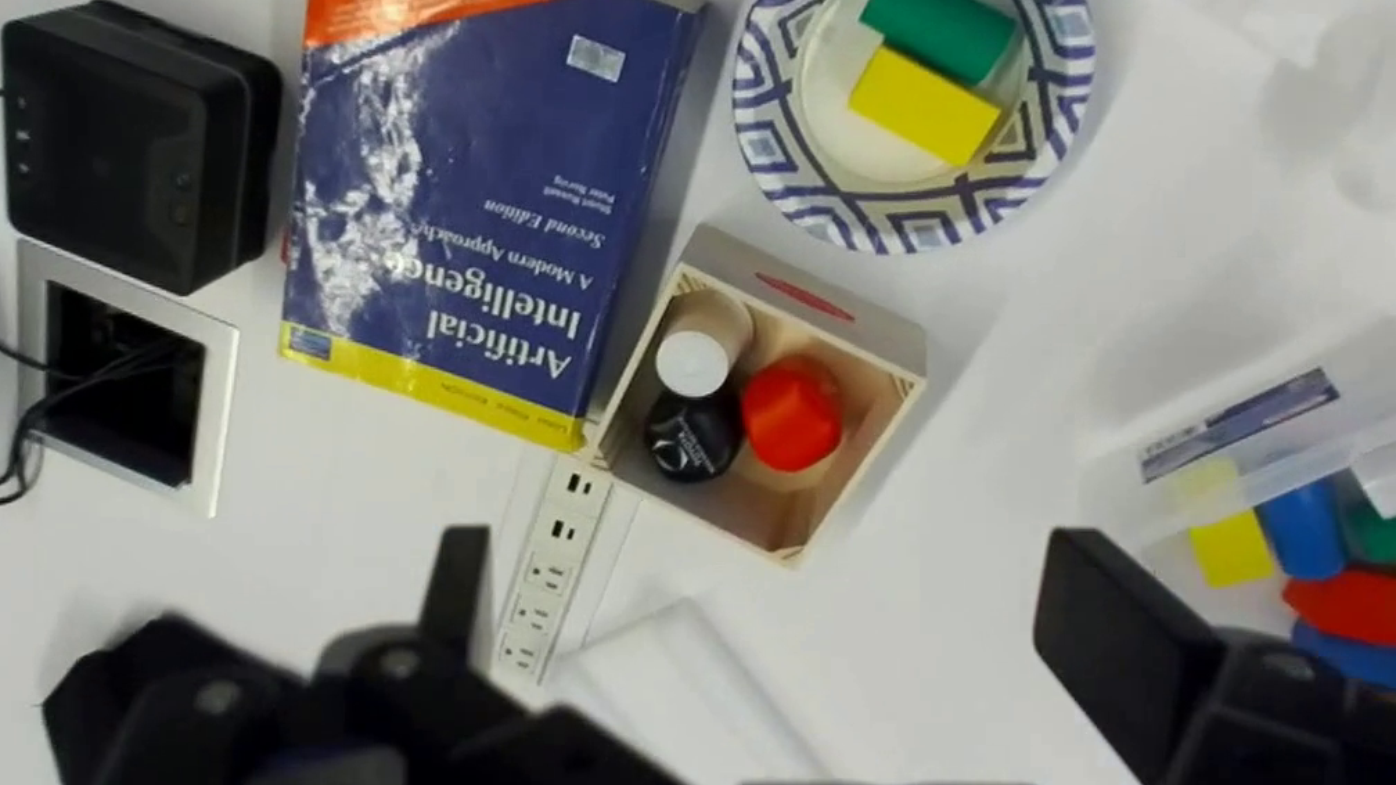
After flipping this image so left swaps with right, is the yellow block seen at (924,104) on the left or right?
Left
Cropping away the half of the image with the yellow block seen at (924,104), which half would be kept, right or left?
Left
